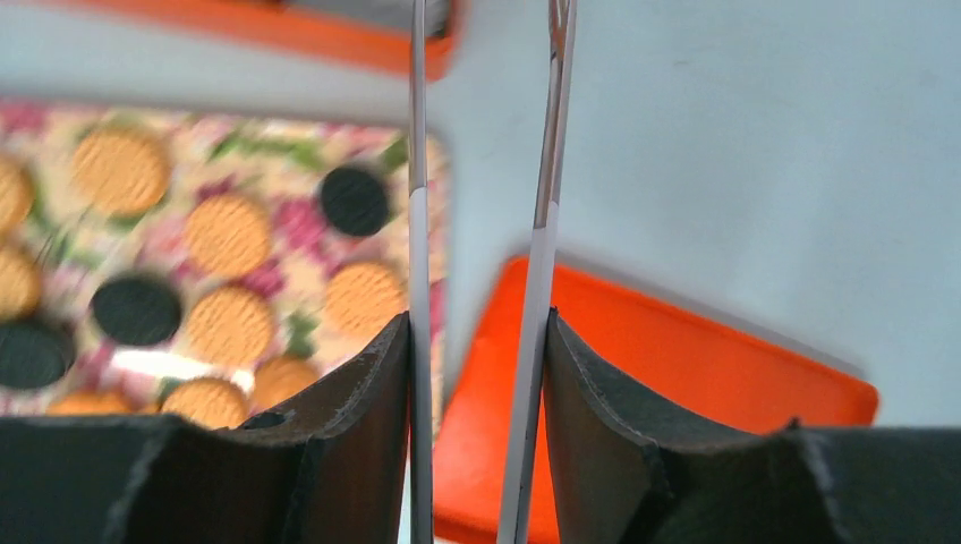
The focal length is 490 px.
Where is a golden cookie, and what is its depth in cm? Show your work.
Position in the image: (231, 322)
Endpoints: (192, 308), (269, 347)
Apparent span = sqrt((269 - 192)^2 + (347 - 308)^2) = 86 px
Physical span: about 5.0 cm
Distance = focal length * physical span / apparent span = 490 * 5.0 / 86 = 28.5 cm
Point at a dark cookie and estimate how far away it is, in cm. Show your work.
Position in the image: (138, 308)
Endpoints: (136, 275), (136, 346)
Apparent span = 346 - 275 = 71 px
Physical span: about 4.1 cm
Distance = focal length * physical span / apparent span = 490 * 4.1 / 71 = 28.3 cm
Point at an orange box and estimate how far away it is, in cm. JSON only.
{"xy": [288, 28], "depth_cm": 25.6}
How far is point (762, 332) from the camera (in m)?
0.37
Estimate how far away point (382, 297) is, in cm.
30.6
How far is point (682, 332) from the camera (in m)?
0.36
